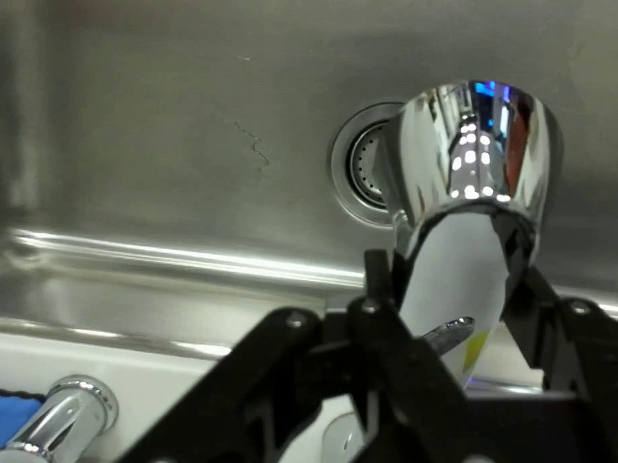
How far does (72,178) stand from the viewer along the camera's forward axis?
49.7 centimetres

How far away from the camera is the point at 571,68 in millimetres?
408

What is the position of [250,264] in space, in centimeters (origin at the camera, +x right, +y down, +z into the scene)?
(-5.6, 3.2, 48.4)

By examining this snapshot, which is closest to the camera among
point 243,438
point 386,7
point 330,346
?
point 243,438

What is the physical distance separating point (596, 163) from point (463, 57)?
0.158 metres

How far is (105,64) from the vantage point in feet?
1.513

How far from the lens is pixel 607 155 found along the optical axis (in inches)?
16.81

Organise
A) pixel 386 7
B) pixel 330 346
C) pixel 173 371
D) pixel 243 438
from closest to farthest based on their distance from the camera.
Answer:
pixel 243 438 < pixel 330 346 < pixel 173 371 < pixel 386 7

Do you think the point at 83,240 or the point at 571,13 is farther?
the point at 83,240

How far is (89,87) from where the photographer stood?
0.469 metres

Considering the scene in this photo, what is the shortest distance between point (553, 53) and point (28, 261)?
0.497m

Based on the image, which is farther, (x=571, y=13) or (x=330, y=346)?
(x=571, y=13)

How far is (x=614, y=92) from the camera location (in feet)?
1.342

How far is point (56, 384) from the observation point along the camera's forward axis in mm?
371

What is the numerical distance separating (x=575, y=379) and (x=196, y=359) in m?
0.311

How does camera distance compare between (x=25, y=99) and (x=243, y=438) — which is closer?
(x=243, y=438)

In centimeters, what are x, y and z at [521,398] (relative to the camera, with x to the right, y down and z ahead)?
(4.1, 3.3, 9.3)

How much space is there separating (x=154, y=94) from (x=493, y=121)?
0.393 metres

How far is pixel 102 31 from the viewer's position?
0.452 metres

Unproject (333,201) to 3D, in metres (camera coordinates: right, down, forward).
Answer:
(0.025, -0.029, 0.475)

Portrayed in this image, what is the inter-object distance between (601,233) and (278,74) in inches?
13.33

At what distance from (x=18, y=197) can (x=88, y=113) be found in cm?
10.8

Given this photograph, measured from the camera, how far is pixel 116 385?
1.234 ft
